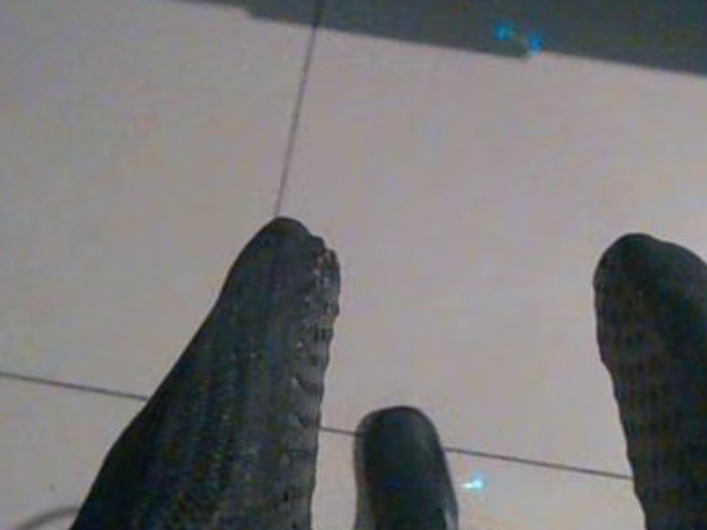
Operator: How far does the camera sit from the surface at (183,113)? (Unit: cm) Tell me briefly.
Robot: Close to 68.8 centimetres.
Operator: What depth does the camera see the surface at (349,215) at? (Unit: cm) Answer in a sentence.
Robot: I'd estimate 65.9 centimetres.
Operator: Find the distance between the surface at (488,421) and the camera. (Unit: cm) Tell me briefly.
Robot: Estimated at 61.8 centimetres.
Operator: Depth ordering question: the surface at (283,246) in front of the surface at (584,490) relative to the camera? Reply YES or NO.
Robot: YES
